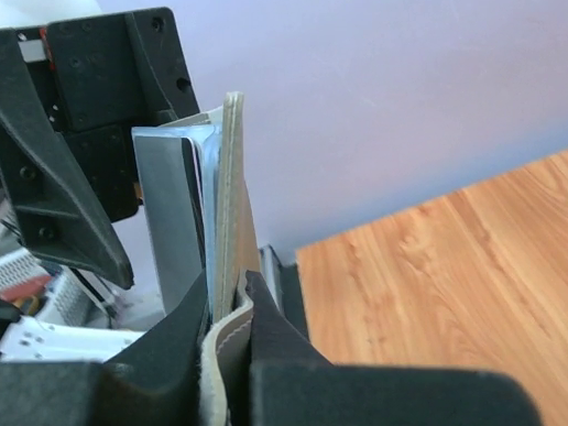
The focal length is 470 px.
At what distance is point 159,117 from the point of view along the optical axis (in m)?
0.23

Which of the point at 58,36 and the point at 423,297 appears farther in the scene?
the point at 423,297

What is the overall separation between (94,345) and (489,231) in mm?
503

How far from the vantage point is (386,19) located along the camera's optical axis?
0.60 metres

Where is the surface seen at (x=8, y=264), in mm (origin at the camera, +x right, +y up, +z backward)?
(-549, -103, -901)

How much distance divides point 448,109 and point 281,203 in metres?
0.28

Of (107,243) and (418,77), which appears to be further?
(418,77)

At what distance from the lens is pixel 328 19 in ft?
1.95

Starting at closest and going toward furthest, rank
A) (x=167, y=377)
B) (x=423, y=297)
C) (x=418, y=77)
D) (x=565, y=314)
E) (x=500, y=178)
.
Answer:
(x=167, y=377)
(x=565, y=314)
(x=423, y=297)
(x=418, y=77)
(x=500, y=178)

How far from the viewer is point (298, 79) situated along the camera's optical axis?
0.63m

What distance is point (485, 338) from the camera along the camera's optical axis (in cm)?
52.4

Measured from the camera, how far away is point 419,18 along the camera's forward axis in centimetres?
60.6

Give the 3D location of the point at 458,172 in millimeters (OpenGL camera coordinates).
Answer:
(263, 61, -738)

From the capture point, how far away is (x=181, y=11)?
22.48 inches

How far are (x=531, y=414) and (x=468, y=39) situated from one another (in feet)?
2.22

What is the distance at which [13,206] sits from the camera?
20.5 cm

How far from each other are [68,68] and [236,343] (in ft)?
0.59

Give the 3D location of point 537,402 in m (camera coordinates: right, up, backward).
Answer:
(0.237, -0.178, -0.455)

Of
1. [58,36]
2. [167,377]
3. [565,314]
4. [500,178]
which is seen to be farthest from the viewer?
[500,178]

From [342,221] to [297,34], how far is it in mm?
302

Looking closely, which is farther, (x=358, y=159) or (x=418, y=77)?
(x=358, y=159)

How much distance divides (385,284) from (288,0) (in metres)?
0.38

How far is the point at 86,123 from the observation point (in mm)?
224
